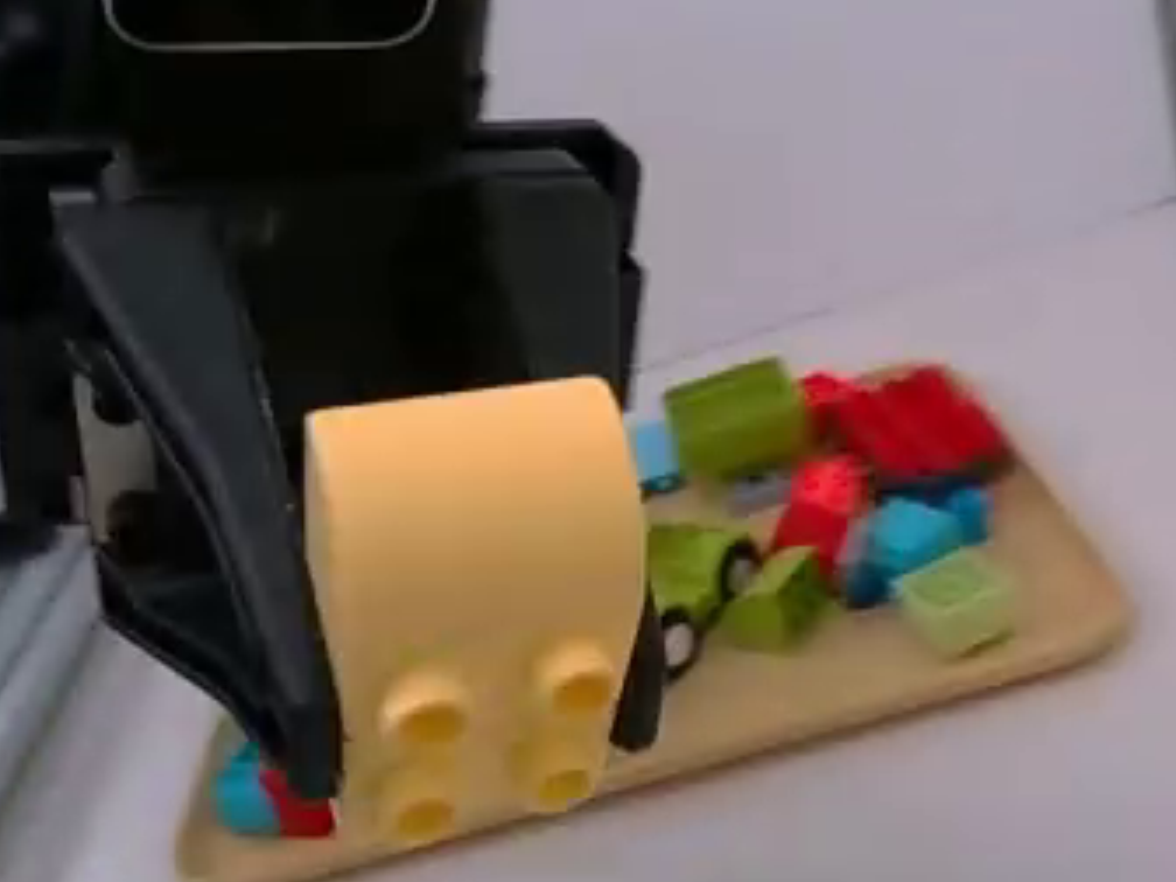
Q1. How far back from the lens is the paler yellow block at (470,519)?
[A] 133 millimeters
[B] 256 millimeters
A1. [A] 133 millimeters

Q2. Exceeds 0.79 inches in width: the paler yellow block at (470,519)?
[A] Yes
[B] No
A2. [A] Yes

